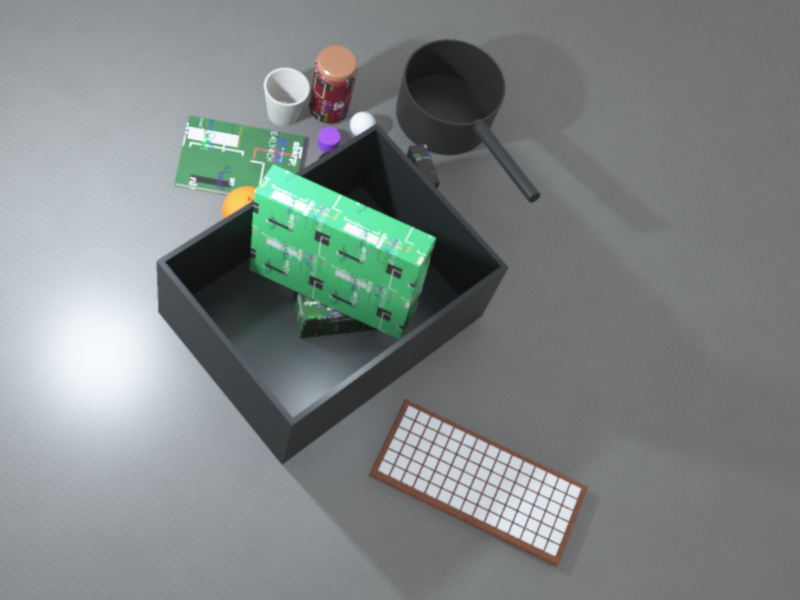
[request] Point 274,357 is less than 1.1 m from camera, true? Answer in JSON.
[reply] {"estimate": false}
[request] Find the distance between the keyboard @ 479,482 and the camera. Use metres. Answer in JSON.
[reply] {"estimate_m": 1.73}
[request] Along the viewing direction, how far away is the book @ 233,155, in metres? Answer in JSON.
[reply] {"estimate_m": 1.90}
